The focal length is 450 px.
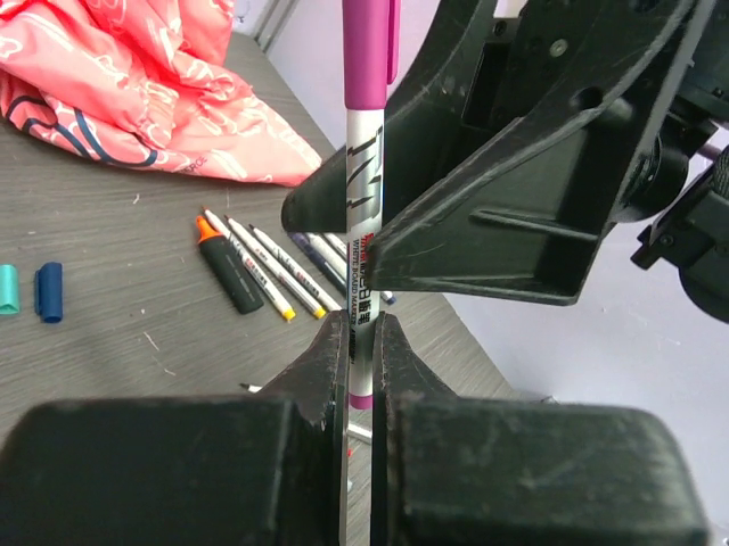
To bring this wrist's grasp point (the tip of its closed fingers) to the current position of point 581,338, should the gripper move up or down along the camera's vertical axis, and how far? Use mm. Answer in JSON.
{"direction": "down", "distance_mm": 66}

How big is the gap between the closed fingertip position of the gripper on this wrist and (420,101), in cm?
8.3

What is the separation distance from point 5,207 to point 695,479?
29.52 inches

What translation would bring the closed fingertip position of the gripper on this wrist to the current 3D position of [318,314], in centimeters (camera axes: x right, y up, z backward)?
(-4.2, -2.1, -27.7)

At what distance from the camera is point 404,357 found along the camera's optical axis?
0.342ft

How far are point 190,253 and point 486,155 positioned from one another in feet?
1.036

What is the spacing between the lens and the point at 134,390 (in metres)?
0.289

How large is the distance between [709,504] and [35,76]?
0.802 m

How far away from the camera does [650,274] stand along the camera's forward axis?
517 mm

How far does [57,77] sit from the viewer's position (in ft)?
1.071

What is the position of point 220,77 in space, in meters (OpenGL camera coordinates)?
(-0.146, 0.199, -0.447)

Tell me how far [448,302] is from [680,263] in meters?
0.400

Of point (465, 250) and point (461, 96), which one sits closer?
point (465, 250)

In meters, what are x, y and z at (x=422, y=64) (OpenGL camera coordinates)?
(0.022, 0.080, -0.169)

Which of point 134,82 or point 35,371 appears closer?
point 35,371

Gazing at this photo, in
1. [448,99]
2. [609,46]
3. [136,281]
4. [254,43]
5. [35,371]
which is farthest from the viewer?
[254,43]

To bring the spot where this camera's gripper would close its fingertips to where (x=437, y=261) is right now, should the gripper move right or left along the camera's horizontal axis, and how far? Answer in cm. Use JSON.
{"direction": "right", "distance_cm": 2.3}

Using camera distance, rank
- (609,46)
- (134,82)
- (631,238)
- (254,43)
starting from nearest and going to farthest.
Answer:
(609,46)
(134,82)
(631,238)
(254,43)

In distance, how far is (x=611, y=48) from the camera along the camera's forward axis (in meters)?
0.125

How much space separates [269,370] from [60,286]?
6.23 inches

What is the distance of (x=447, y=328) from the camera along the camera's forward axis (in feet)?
1.829

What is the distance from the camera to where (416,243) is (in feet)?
0.395

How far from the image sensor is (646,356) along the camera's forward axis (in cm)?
53.8

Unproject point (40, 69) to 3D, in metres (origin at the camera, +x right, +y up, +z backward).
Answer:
(-0.235, 0.149, -0.320)

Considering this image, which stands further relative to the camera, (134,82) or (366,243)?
(134,82)

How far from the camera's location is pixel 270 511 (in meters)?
0.031

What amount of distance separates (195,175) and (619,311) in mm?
511
